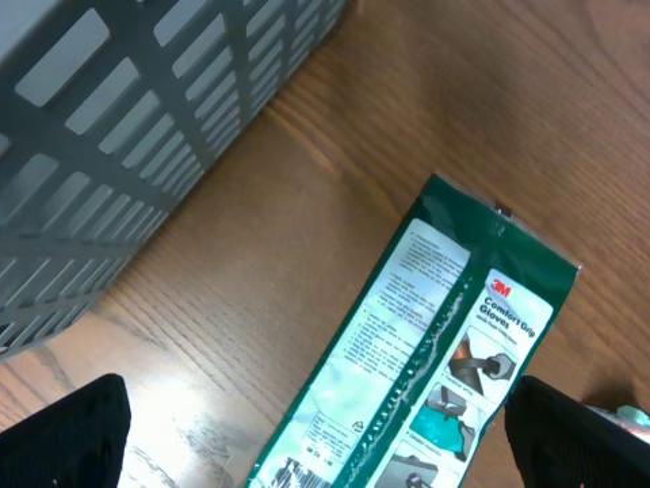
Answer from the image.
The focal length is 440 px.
In this photo, of point (214, 42) and point (409, 353), the one closer to the camera is point (214, 42).
The distance separating point (214, 42) and point (12, 404) is roughly 306 mm.
The depth at point (220, 141) is 259 mm.
Relative to the camera, point (118, 362) sits at a depth of 318 mm.
